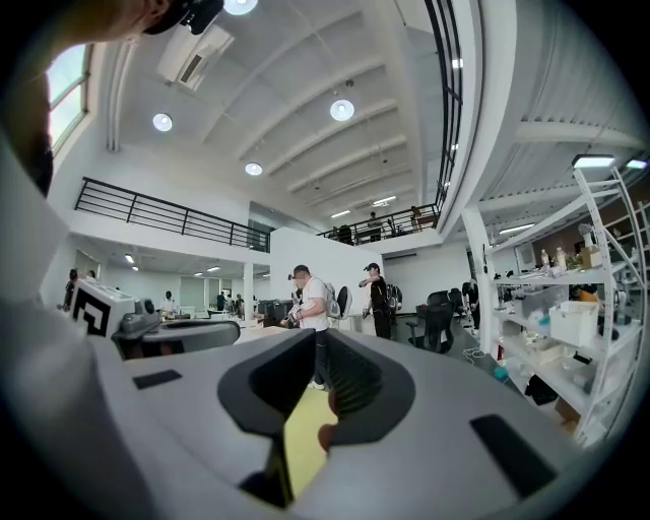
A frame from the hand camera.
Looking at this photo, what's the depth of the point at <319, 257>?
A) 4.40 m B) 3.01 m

A

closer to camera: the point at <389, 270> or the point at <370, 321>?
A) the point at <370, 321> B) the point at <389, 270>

A

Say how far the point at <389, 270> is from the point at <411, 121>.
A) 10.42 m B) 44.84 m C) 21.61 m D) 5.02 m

D

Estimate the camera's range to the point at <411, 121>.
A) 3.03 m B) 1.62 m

A

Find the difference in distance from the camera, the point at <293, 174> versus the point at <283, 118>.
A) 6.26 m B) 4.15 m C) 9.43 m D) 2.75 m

D

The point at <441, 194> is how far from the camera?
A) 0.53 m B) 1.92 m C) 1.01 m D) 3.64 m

D

